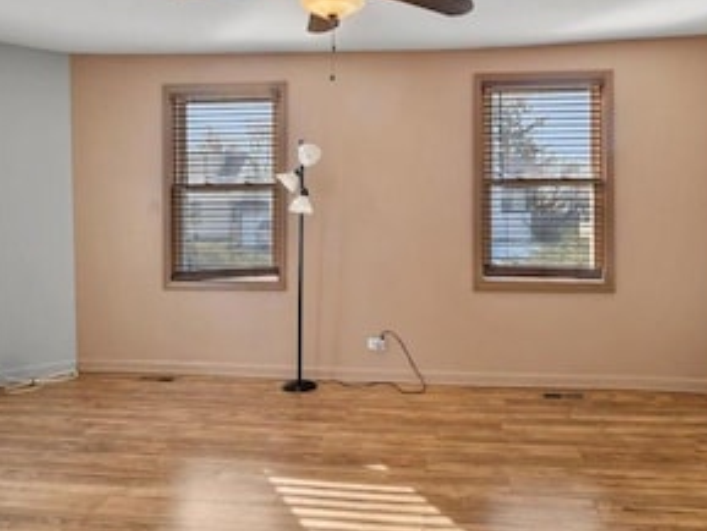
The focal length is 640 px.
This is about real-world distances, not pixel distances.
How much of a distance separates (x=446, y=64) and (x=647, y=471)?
307cm

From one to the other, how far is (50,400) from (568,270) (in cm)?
385

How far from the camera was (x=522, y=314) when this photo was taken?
4.83m

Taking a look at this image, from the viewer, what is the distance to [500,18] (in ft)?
12.9

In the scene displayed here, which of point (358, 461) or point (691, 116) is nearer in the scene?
point (358, 461)

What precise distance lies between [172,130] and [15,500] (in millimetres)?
2926

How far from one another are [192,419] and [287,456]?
3.01 feet

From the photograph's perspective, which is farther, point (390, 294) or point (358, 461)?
point (390, 294)

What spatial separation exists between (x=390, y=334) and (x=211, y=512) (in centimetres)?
234

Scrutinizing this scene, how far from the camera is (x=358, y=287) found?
5.03 metres

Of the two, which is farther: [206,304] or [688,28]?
[206,304]

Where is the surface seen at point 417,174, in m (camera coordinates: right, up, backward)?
(0.50, 0.71, -4.88)

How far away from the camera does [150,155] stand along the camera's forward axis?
5121 millimetres

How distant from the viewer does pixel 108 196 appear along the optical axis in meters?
5.18

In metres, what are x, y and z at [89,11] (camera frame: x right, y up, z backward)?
(-1.61, 1.57, -3.91)

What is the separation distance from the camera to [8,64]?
5.01m

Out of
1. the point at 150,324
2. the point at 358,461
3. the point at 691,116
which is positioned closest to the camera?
the point at 358,461

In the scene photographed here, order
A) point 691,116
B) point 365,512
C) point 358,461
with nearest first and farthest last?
point 365,512 → point 358,461 → point 691,116

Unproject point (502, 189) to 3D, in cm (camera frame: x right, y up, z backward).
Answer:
(115, 59, -483)

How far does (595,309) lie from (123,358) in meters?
3.70

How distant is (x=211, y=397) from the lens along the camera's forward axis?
4691 millimetres

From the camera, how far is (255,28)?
167 inches

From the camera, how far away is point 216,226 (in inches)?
205
